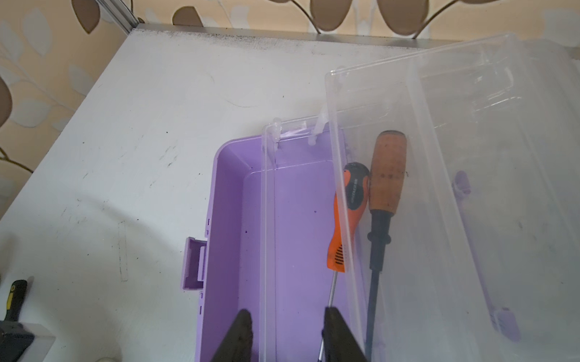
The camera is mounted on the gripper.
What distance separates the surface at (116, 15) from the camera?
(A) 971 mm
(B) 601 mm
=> (B) 601 mm
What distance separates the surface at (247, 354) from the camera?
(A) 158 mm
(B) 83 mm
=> (B) 83 mm
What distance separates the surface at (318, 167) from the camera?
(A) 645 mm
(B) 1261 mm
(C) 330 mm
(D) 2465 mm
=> (C) 330 mm
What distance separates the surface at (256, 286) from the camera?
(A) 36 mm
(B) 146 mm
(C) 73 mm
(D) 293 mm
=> (D) 293 mm
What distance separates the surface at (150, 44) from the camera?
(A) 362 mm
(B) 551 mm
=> (B) 551 mm
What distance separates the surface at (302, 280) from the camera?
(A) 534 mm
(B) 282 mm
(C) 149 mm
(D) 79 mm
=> (B) 282 mm
